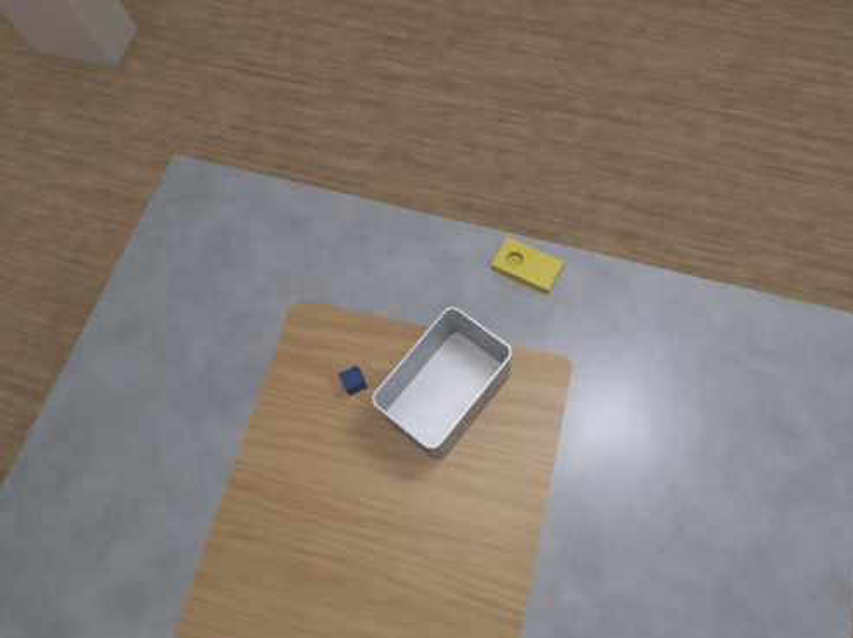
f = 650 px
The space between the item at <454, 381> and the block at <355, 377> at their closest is 36 mm.
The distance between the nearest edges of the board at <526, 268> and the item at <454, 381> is 98 mm.
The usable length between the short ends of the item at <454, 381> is 144 mm.
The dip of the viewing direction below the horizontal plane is 68°.
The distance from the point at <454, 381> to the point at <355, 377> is 123 mm.
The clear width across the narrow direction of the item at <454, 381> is 91 mm.
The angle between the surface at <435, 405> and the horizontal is 0°.
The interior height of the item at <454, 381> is 80 mm.
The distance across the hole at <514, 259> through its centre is 23 mm.
